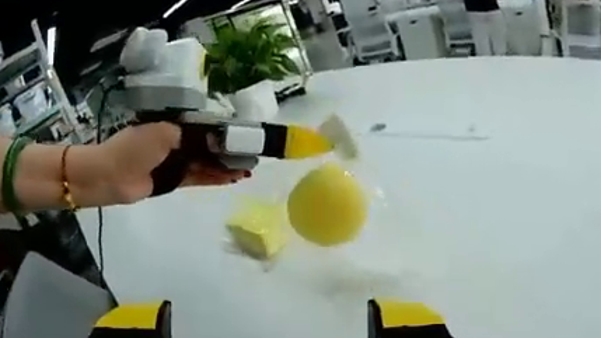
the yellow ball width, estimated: 8 centimeters
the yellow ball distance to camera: 27 centimeters
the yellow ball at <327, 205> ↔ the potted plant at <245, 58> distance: 70 centimeters
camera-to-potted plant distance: 85 centimeters
